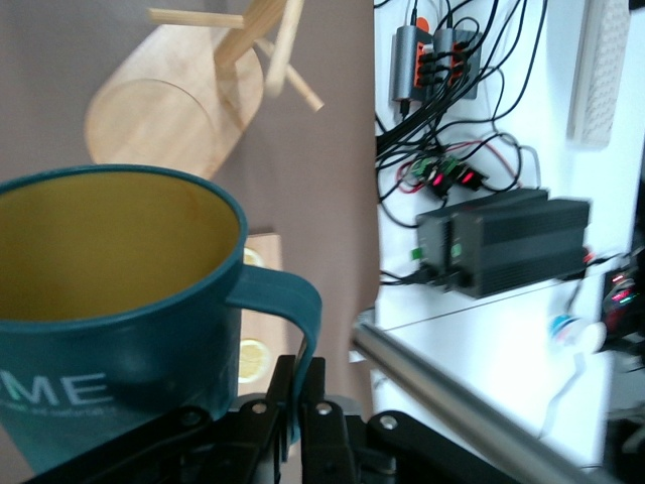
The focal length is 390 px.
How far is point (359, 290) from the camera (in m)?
0.576
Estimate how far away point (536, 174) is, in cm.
72.2
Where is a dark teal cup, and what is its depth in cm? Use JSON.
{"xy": [126, 282], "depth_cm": 15.1}
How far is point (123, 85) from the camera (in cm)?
39.9
